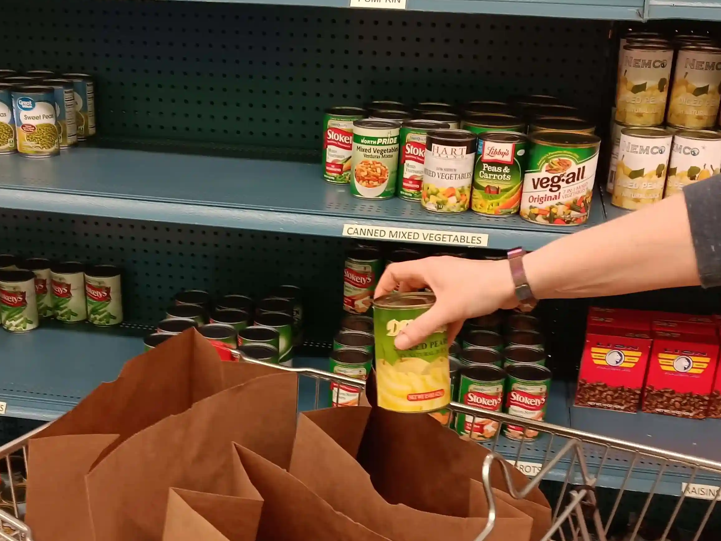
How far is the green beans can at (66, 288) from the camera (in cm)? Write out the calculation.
Edge pixels: (66, 262), (70, 323)
Real size ≈ 15.9 cm
Apparent size = √((70 - 66)² + (323 - 262)²) = 61 px
Focal length ≈ 900 px
Distance = focal length · real size / apparent size = 900 · 15.9 / 61 = 234.6 cm
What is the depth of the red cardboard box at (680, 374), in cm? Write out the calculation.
Edge pixels: (687, 317), (673, 416)
Real size ≈ 20.9 cm
Apparent size = √((687 - 673)² + (416 - 317)²) = 100 px
Distance = focal length · real size / apparent size = 900 · 20.9 / 100 = 188.1 cm
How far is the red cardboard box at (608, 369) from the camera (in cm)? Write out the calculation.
Edge pixels: (620, 328), (605, 409)
Real size ≈ 17.5 cm
Apparent size = √((620 - 605)² + (409 - 328)²) = 82 px
Distance = focal length · real size / apparent size = 900 · 17.5 / 82 = 192.1 cm
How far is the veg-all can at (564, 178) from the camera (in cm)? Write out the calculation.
Edge pixels: (558, 130), (558, 225)
Real size ≈ 17.3 cm
Apparent size = 225 - 130 = 95 px
Distance = focal length · real size / apparent size = 900 · 17.3 / 95 = 163.9 cm
